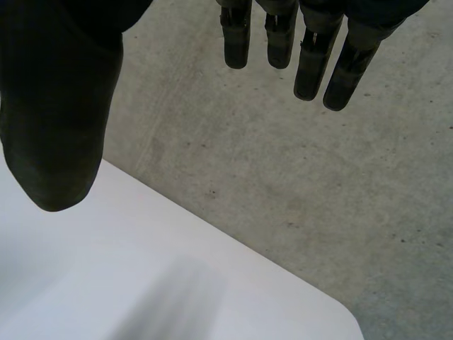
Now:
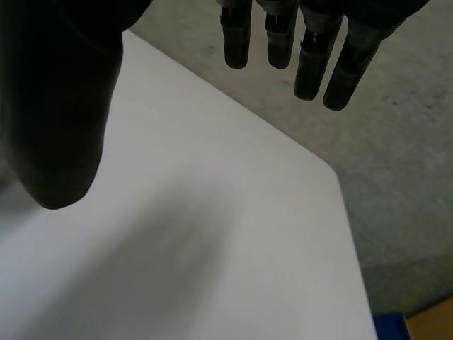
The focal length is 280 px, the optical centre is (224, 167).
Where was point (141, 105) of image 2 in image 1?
[146, 279]
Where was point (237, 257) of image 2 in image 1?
out of view
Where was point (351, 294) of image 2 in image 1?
out of view
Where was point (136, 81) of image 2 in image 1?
[141, 245]
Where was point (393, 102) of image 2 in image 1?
[401, 240]
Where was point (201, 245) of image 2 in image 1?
out of view
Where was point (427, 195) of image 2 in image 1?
out of view
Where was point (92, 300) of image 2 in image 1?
out of view
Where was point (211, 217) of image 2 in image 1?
out of view
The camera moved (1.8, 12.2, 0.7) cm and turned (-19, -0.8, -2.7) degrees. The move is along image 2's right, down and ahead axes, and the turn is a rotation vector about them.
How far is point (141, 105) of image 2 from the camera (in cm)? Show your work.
Same point in image 1: (146, 279)
Lens distortion: small
With the camera's turn undone = (146, 279) rotated by (19, 0.8, 2.7) degrees = (153, 177)
Disparity in y = 177 - 105 = 72 px
Pixels from centre = 177 - 167 = 10 px
Depth = (focal length * move down - pixels from centre * move ahead) / disparity = (280 * 12.2 - 10 * 0.7) / 72 = (3416 - 7) / 72 = 3409 / 72 = 47.3 cm
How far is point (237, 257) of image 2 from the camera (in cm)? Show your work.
Same point in image 1: out of view, so can't triangulate
Estimated depth ~ 33.3 cm
